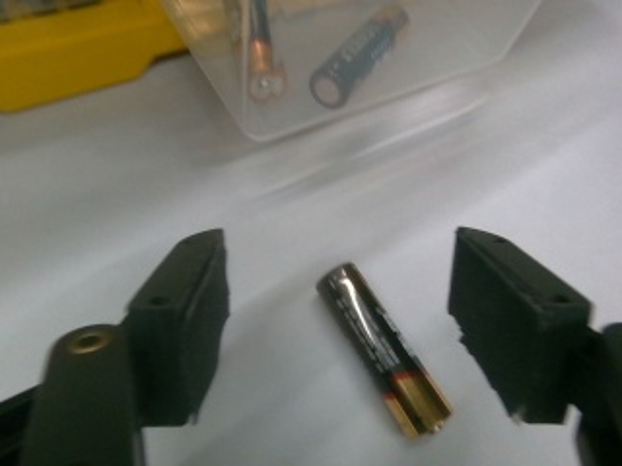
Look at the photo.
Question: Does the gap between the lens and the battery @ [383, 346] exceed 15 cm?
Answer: No.

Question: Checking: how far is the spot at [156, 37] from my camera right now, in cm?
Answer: Looks like 16 cm.

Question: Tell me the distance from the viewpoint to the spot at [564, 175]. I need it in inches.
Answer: Roughly 7 in from the viewpoint.

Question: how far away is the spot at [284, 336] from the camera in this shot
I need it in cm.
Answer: It's 13 cm away.

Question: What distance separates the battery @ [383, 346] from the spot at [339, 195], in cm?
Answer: It comes to 6 cm.

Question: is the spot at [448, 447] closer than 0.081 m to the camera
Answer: No.

